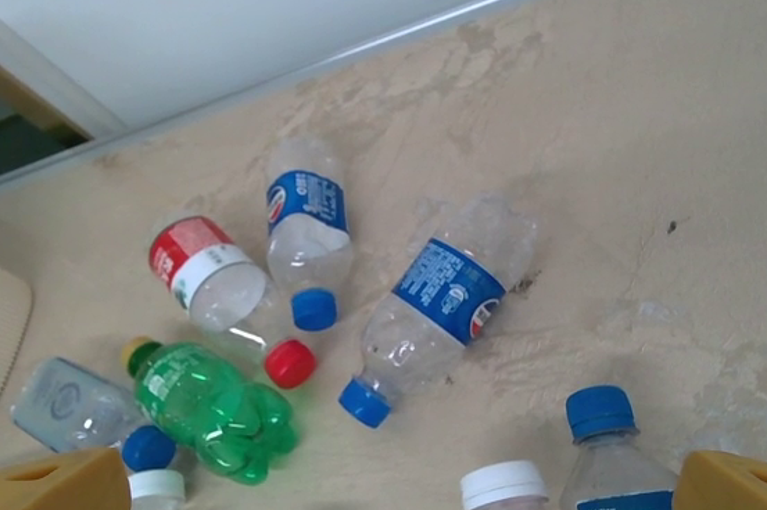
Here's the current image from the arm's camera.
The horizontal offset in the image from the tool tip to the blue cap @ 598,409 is 93 millimeters to the right.
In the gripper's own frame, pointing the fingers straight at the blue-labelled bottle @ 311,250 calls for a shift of 63 millimeters to the left and 80 millimeters down.
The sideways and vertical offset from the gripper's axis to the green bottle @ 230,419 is 103 millimeters to the left and 152 millimeters down.
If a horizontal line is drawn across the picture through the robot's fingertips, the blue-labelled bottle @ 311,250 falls above it.
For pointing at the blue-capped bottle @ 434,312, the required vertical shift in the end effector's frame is down.
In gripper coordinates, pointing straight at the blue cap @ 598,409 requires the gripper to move down.
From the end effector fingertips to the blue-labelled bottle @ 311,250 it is 295 millimeters.
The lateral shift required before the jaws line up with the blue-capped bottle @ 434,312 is 18 millimeters to the right.
